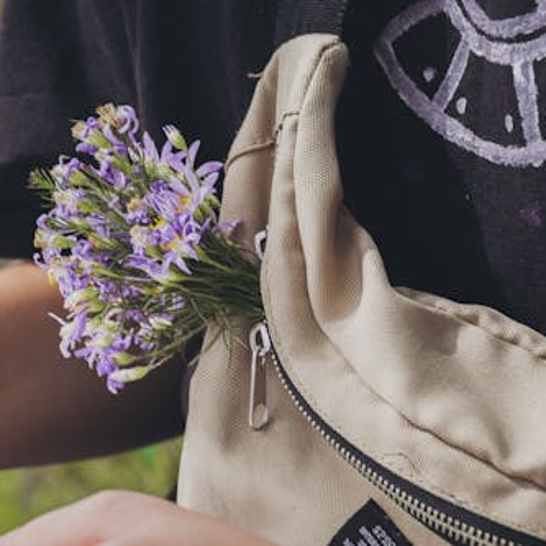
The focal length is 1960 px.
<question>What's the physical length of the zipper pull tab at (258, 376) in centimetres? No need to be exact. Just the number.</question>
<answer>4</answer>
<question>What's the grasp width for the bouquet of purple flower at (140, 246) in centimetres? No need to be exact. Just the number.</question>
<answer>9</answer>
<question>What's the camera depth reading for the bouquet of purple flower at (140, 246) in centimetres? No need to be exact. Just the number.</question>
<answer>69</answer>
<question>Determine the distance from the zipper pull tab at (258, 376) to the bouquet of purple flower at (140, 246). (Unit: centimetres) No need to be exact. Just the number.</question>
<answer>7</answer>
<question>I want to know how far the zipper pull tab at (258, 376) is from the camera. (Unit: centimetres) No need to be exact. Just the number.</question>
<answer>72</answer>
